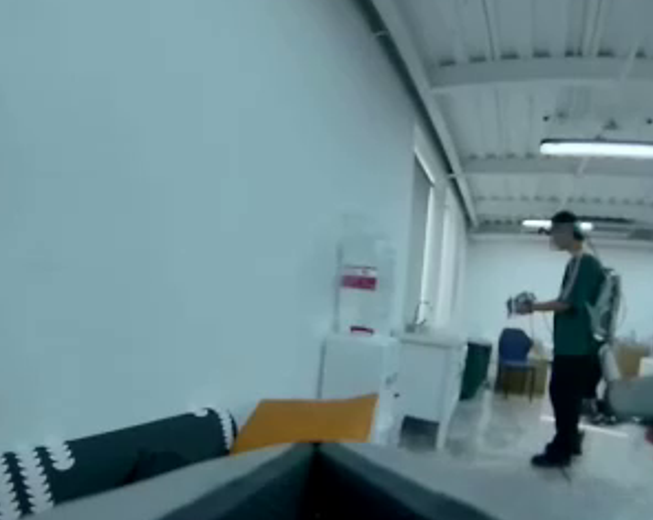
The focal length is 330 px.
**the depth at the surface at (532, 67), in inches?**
The surface at (532, 67) sits about 96 in away.

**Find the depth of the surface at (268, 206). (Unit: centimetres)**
Depth: 127 cm.

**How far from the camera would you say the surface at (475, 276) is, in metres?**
It's roughly 5.60 m from the lens.

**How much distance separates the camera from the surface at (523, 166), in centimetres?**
It's roughly 416 cm from the lens.

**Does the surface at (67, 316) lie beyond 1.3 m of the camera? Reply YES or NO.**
NO

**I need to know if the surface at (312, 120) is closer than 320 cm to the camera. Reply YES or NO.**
YES

